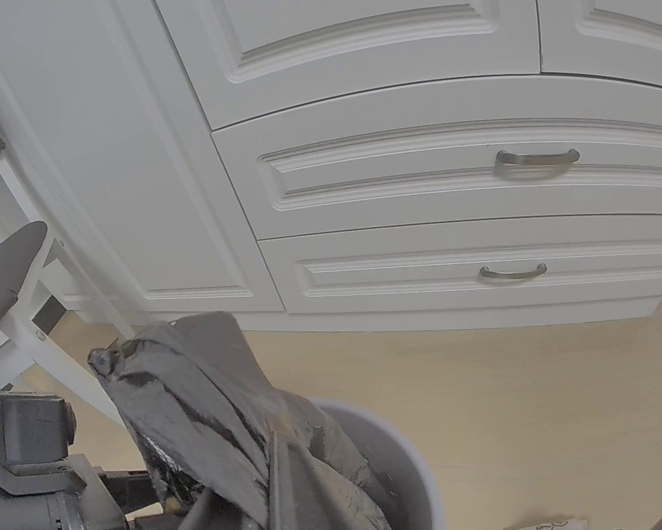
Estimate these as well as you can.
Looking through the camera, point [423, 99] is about 31 cm away.
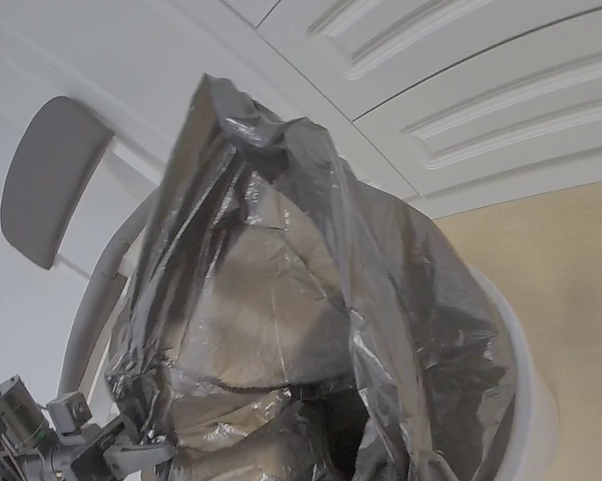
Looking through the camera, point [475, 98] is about 33 cm away.
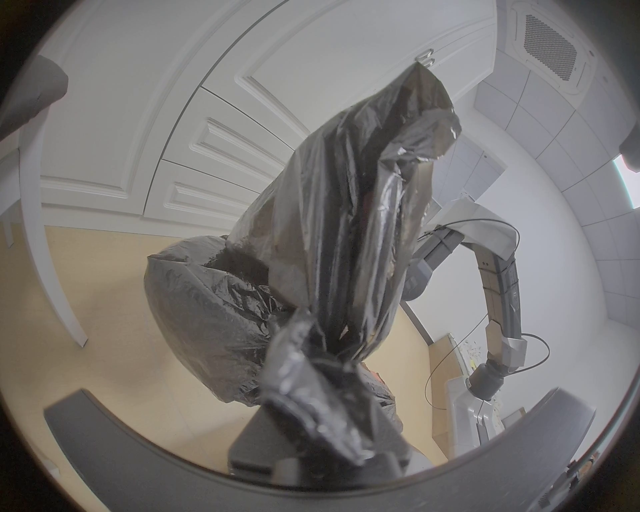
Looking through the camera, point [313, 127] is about 45 cm away.
